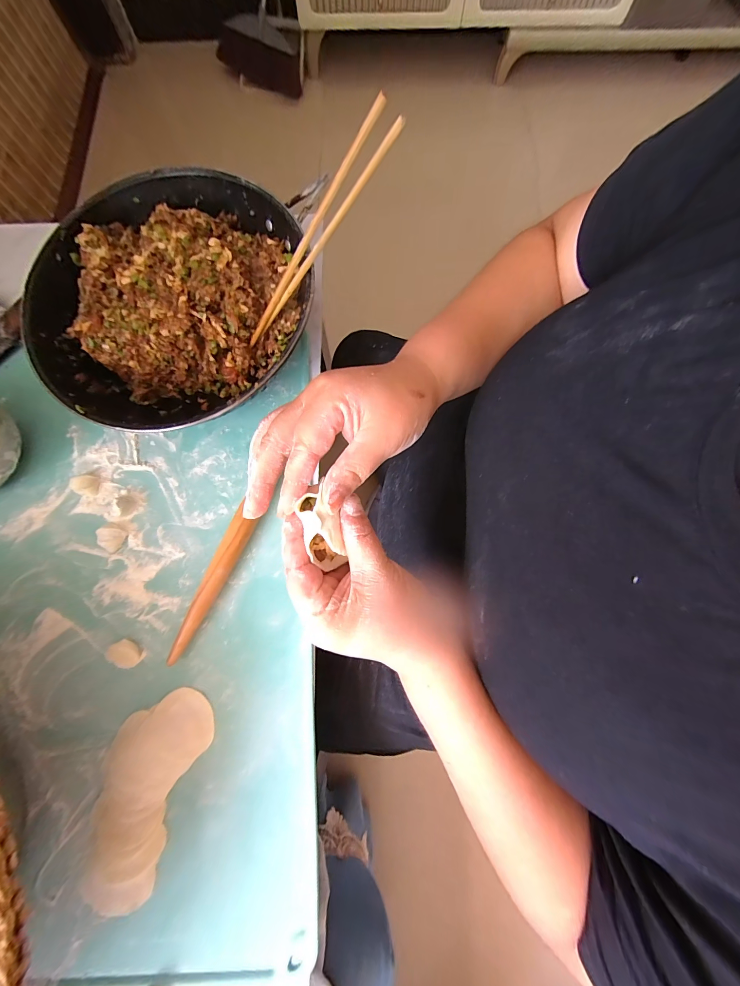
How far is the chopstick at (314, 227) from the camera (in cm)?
32.8
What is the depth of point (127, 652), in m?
0.350
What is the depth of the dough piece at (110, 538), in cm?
37.8
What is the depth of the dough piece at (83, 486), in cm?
39.2
